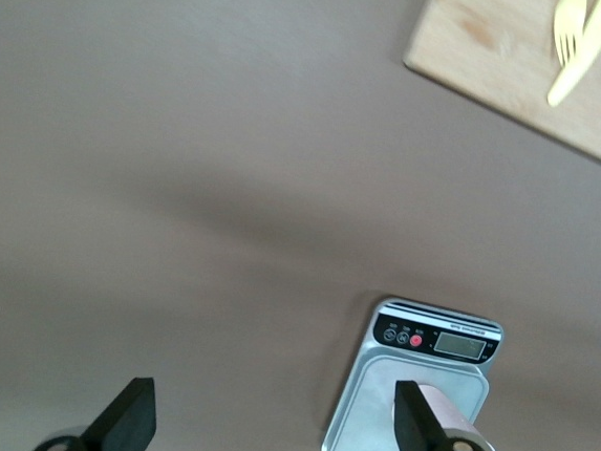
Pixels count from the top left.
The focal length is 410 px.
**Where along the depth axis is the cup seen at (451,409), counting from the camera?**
I'd estimate 378 millimetres.

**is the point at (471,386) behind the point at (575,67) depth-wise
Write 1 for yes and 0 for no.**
1

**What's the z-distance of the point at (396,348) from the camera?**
Its depth is about 404 millimetres.

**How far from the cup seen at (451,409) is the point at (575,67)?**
Best guess: 329 millimetres.

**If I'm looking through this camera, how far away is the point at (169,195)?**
Close to 358 millimetres.

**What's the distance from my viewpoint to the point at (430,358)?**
Approximately 411 millimetres.

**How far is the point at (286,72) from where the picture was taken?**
340 millimetres or so.

